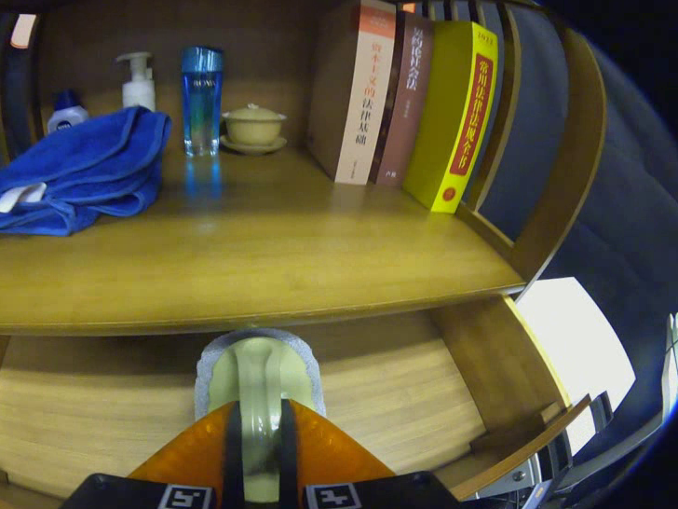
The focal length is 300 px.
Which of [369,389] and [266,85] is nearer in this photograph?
[369,389]

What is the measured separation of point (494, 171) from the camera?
28.3 centimetres

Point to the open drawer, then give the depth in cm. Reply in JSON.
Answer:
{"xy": [74, 405], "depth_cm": 15.7}

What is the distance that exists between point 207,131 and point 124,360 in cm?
33.1

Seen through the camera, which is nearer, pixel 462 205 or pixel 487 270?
pixel 487 270

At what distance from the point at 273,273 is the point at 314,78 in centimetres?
36.4

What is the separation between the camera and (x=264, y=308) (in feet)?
0.517

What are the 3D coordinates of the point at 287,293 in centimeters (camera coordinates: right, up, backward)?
(-2.9, -2.5, -17.2)

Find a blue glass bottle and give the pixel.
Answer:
[202, 102]

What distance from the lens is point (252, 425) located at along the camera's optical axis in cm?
10.4

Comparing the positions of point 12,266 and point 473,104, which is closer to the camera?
point 12,266

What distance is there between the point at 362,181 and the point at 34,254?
334 mm

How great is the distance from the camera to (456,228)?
307mm

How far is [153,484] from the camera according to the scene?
0.046m

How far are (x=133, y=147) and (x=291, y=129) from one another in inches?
11.10

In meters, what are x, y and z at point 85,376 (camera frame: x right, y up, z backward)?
(-0.223, -0.124, -0.182)

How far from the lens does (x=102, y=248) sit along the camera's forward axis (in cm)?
16.4

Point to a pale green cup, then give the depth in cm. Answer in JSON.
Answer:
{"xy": [259, 377], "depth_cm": 12.5}

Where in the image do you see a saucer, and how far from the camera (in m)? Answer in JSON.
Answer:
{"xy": [254, 149], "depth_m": 0.362}

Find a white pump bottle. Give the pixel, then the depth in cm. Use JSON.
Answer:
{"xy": [138, 80], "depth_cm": 26.7}

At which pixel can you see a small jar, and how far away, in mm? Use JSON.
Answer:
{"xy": [66, 111], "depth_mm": 235}

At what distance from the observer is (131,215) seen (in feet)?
0.668

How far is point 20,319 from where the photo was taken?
0.098 meters
